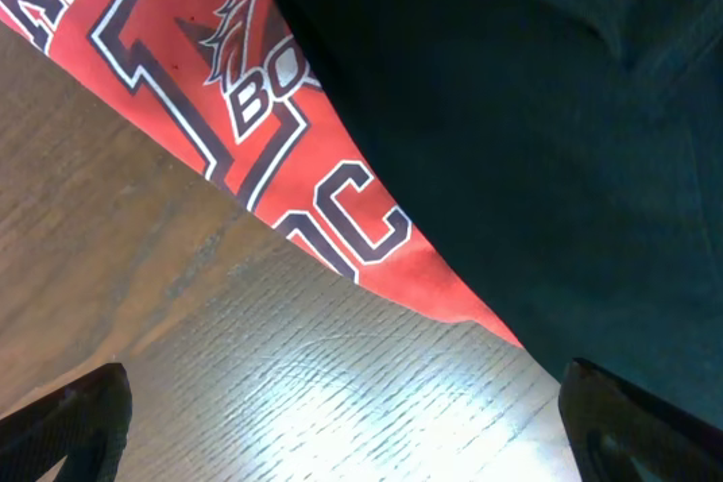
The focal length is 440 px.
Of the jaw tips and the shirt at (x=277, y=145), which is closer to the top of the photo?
the shirt at (x=277, y=145)

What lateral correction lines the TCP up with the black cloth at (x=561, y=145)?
10.1 centimeters right

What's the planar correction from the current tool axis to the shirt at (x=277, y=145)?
3.0 centimeters left, 2.6 centimeters up

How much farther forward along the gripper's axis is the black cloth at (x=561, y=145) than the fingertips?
12.9 centimeters

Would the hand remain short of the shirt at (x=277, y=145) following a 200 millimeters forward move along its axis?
no

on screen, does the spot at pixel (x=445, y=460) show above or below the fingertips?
below

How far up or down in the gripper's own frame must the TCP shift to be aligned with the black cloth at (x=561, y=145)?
2.6 centimeters up

